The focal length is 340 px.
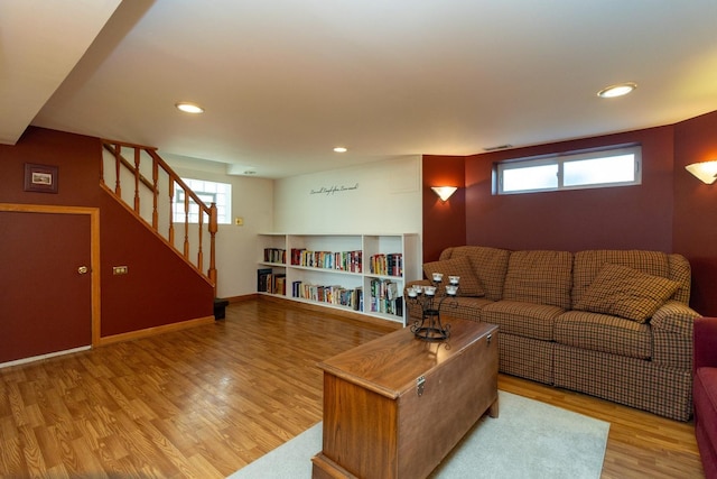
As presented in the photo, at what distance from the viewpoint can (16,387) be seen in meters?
2.67

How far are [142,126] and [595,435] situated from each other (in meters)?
4.24

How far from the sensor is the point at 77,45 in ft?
4.83

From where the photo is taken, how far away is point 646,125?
3.11m

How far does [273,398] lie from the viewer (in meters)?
2.52

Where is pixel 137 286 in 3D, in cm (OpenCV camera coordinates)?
(-253, 54, 391)

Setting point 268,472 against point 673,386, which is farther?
point 673,386

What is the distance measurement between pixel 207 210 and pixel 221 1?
373cm

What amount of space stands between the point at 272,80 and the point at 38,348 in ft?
11.2

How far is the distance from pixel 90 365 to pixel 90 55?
2.67m

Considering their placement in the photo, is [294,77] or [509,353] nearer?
[294,77]

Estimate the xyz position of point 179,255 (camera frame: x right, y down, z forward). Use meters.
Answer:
(-2.22, 0.20, 4.26)

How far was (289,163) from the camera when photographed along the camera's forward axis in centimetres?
479

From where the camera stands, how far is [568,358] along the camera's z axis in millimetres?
2619

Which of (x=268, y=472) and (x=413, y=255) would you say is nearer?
(x=268, y=472)

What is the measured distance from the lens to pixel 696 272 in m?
2.89

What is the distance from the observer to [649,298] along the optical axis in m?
2.48

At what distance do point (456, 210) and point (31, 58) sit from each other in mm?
3973

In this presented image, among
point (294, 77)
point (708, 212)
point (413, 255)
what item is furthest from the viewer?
point (413, 255)

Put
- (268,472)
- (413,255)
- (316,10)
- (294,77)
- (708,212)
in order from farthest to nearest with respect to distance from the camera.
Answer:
(413,255) → (708,212) → (294,77) → (268,472) → (316,10)

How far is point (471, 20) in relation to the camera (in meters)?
1.54

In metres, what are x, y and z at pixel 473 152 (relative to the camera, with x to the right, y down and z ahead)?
(1.39, -1.06, 4.15)

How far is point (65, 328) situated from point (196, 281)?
1368 mm
